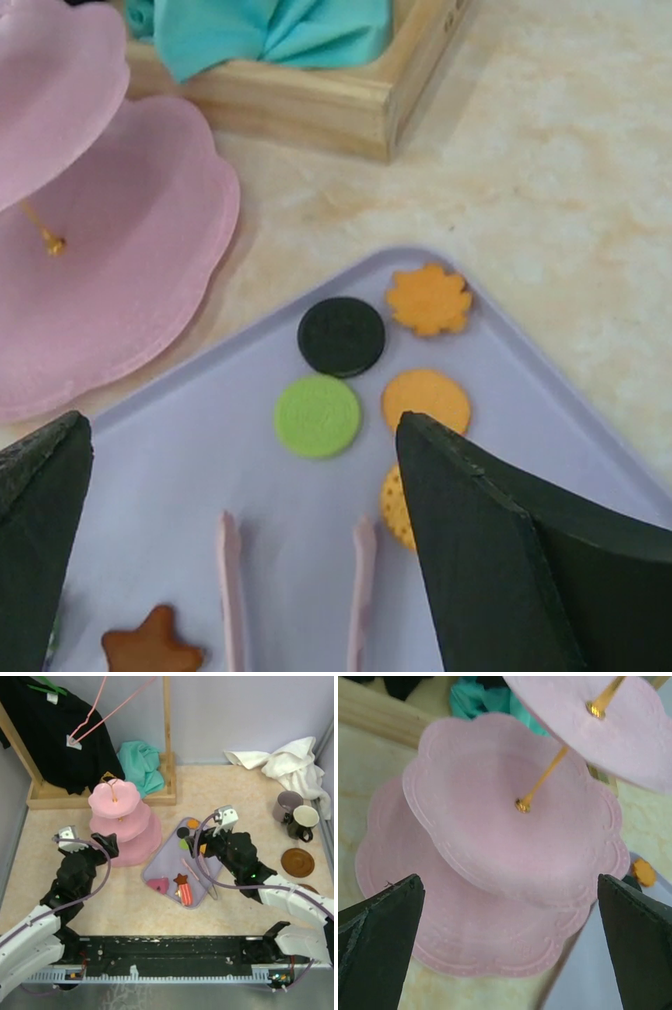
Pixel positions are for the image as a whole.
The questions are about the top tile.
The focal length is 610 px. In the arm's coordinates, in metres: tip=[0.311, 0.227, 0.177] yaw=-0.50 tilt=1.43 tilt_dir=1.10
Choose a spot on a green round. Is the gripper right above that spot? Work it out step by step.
Green round: at (318, 415)
Where the gripper would land: (322, 562)
Offset right in the image ≈ 0.002 m
Offset up in the image ≈ 0.069 m
Image right, in the arm's axes = (cos(yaw), sin(yaw)) = (cos(-0.50), sin(-0.50)) = (0.878, -0.479)
Image up, in the arm's axes = (-sin(yaw), cos(yaw)) = (0.479, 0.878)
Move = offset right * image right + offset up * image up = 0.002 * (0.878, -0.479) + 0.069 * (0.479, 0.878) = (0.035, 0.060) m
Goal = tip + move = (0.311, 0.227) + (0.035, 0.060) = (0.346, 0.287) m
Length of the move = sqrt(0.035^2 + 0.060^2) = 0.069 m
Lined up (within 0.02 m)? 0.069 >= 0.02, so no
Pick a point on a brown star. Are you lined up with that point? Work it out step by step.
Brown star: at (151, 644)
Where the gripper would land: (322, 562)
Offset right in the image ≈ -0.078 m
Offset up in the image ≈ -0.035 m
Image right, in the arm's axes = (cos(yaw), sin(yaw)) = (cos(-0.50), sin(-0.50)) = (0.878, -0.479)
Image up, in the arm's axes = (-sin(yaw), cos(yaw)) = (0.479, 0.878)
Move = offset right * image right + offset up * image up = -0.078 * (0.878, -0.479) + (-0.035) * (0.479, 0.878) = (-0.085, 0.007) m
Goal = tip + move = (0.311, 0.227) + (-0.085, 0.007) = (0.226, 0.234) m
Length of the move = sqrt((-0.085)^2 + 0.007^2) = 0.085 m
Lined up (within 0.02 m)? 0.085 >= 0.02, so no
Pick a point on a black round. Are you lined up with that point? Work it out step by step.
Black round: at (341, 336)
Where the gripper would land: (322, 562)
Offset right in the image ≈ 0.017 m
Offset up in the image ≈ 0.111 m
Image right, in the arm's axes = (cos(yaw), sin(yaw)) = (cos(-0.50), sin(-0.50)) = (0.878, -0.479)
Image up, in the arm's axes = (-sin(yaw), cos(yaw)) = (0.479, 0.878)
Move = offset right * image right + offset up * image up = 0.017 * (0.878, -0.479) + 0.111 * (0.479, 0.878) = (0.068, 0.089) m
Goal = tip + move = (0.311, 0.227) + (0.068, 0.089) = (0.379, 0.316) m
Length of the move = sqrt(0.068^2 + 0.089^2) = 0.112 m
Lined up (within 0.02 m)? 0.112 >= 0.02, so no
